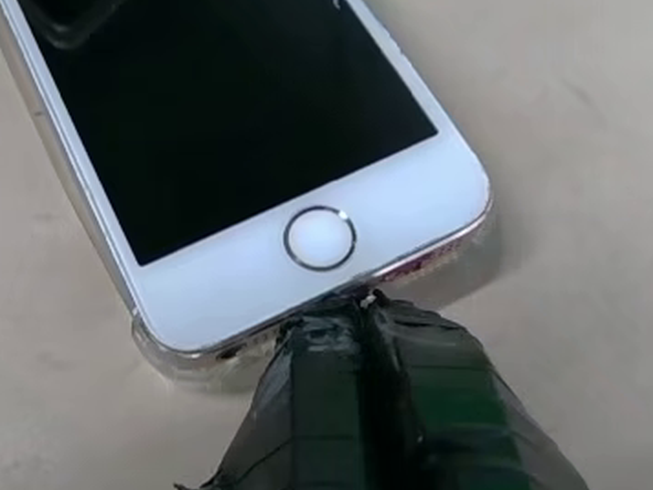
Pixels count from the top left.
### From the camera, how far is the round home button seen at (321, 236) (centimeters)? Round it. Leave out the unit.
11

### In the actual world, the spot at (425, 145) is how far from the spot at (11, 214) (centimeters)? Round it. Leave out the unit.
7

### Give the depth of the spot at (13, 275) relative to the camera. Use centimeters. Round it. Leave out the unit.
11

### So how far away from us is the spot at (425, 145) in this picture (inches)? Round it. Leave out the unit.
5

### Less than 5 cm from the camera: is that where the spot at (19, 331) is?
no

